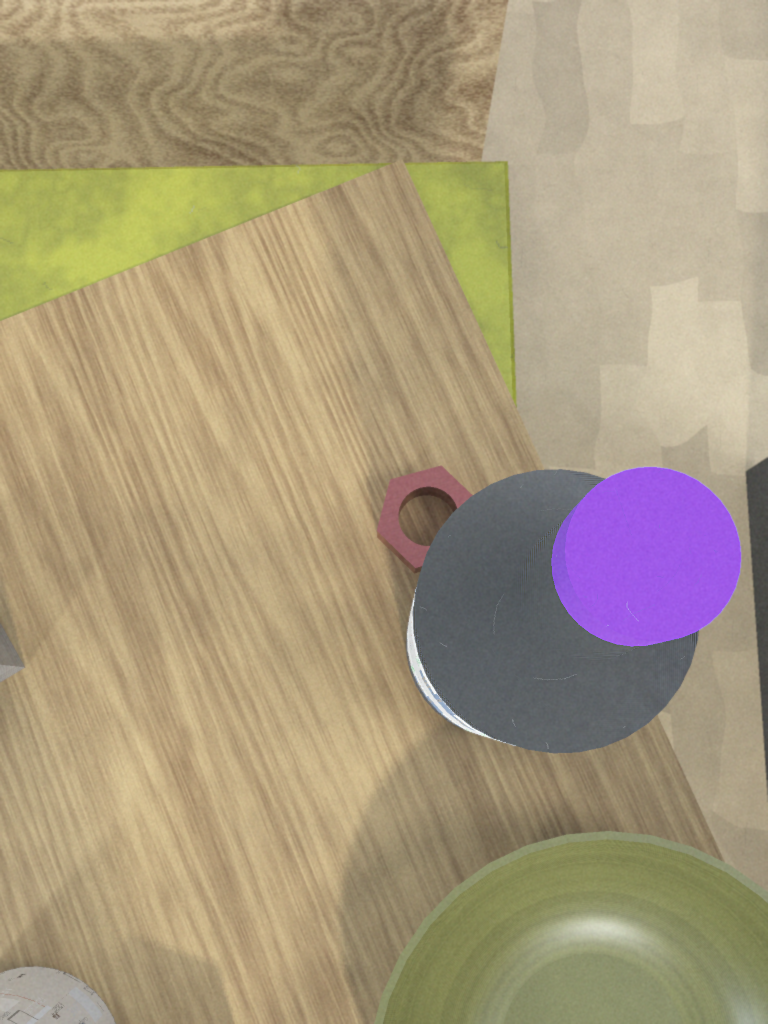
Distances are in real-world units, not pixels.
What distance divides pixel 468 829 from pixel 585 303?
3.176ft

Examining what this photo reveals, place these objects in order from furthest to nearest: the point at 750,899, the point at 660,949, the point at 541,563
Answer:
the point at 660,949, the point at 750,899, the point at 541,563

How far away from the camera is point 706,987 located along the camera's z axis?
468 millimetres

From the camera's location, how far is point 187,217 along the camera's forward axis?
0.53 m

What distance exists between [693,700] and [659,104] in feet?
2.29

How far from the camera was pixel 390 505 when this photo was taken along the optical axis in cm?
48.7

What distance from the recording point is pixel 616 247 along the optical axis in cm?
136.8

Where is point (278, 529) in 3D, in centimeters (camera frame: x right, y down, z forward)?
(-4.5, 0.8, 50.6)

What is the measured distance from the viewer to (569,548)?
20.1 cm

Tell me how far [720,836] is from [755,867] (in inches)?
1.89

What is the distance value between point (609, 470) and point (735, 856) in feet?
1.44

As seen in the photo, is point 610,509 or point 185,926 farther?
point 185,926

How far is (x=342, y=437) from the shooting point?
1.681ft

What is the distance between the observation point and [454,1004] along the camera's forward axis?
18.21 inches

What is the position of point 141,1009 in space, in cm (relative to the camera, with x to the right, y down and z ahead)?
(-9.8, 20.1, 47.4)

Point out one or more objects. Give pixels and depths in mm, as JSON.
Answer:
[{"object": "bottle", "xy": [569, 604], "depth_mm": 210}]

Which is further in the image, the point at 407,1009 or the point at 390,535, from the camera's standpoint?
the point at 390,535

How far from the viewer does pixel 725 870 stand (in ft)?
1.43
